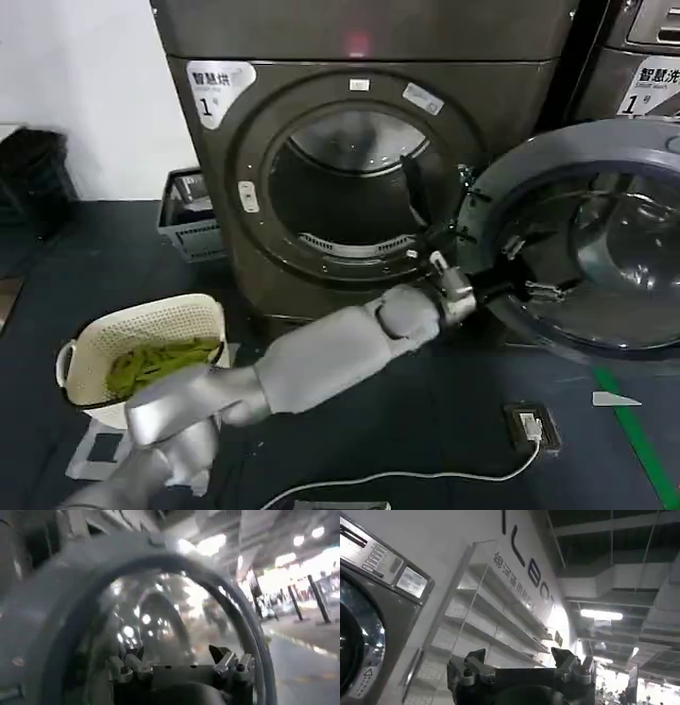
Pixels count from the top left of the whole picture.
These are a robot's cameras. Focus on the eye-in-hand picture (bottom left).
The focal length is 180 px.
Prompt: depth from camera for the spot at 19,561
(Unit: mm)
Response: 289

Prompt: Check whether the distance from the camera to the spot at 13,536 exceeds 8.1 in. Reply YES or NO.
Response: YES

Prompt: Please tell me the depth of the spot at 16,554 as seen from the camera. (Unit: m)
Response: 0.288

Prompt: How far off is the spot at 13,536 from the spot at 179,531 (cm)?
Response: 578.8

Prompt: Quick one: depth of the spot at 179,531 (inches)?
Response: 218.5

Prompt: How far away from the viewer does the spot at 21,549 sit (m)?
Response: 0.302

